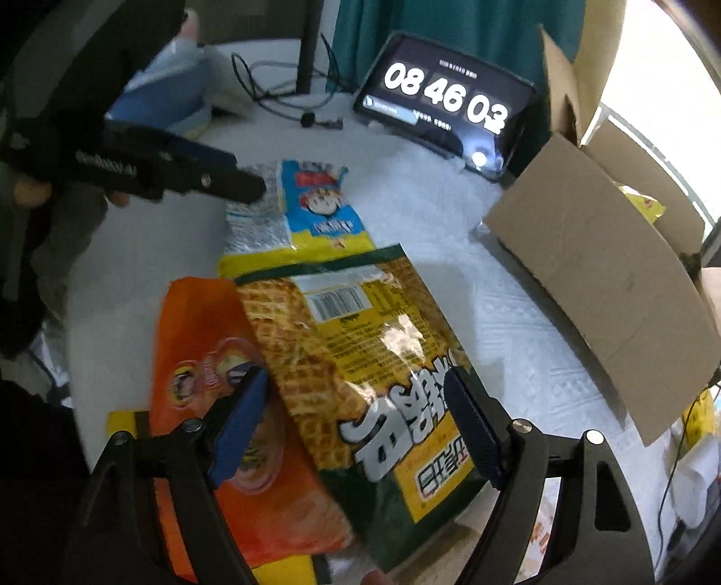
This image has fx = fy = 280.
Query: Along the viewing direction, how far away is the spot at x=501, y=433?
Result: 6.8 centimeters
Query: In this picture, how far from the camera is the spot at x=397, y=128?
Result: 35.3 centimeters
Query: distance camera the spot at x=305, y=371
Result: 11.5 centimeters
